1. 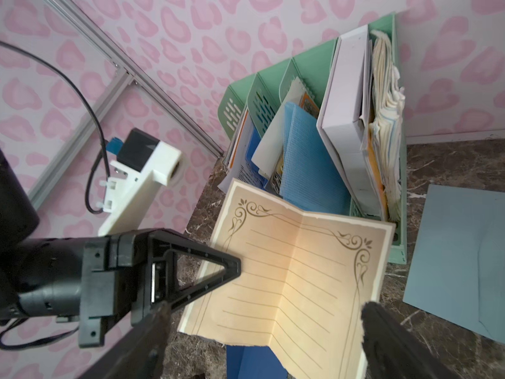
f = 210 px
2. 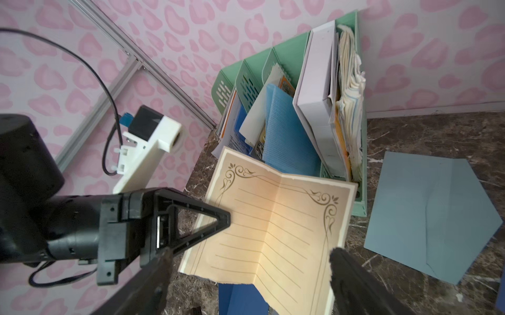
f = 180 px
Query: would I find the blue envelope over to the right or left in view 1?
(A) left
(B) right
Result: B
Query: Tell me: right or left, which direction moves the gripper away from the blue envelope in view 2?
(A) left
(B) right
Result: A
